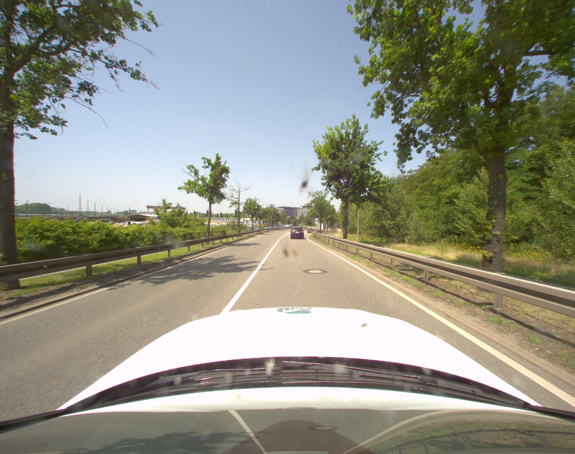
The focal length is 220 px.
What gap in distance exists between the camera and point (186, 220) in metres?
26.4

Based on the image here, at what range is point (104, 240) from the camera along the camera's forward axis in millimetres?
11382

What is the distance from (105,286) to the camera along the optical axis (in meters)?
5.60

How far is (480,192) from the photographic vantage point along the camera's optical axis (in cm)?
1388

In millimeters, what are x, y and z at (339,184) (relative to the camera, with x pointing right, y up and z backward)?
(3801, 3210, -16908)

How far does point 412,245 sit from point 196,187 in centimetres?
1686

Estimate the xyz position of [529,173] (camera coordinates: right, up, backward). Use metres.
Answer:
(17.86, 3.87, -16.12)

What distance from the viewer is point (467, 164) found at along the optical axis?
17.9m

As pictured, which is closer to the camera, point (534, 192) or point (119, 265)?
point (119, 265)

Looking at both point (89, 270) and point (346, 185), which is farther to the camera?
point (346, 185)

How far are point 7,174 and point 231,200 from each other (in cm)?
2334

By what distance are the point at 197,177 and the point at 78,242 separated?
24.9 feet

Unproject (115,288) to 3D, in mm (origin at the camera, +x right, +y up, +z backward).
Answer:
(-4475, -1591, -5474)

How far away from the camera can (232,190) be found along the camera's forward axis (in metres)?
27.7

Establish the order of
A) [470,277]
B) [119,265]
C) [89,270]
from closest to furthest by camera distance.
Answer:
[470,277] < [89,270] < [119,265]

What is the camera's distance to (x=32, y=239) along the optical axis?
26.0 ft

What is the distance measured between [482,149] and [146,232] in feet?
56.2

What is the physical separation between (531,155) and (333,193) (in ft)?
44.9

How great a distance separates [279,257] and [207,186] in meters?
9.27

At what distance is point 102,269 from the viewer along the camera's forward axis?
7143 millimetres

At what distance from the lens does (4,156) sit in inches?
190

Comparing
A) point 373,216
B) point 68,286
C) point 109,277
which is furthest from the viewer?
point 373,216

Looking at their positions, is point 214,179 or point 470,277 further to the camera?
point 214,179
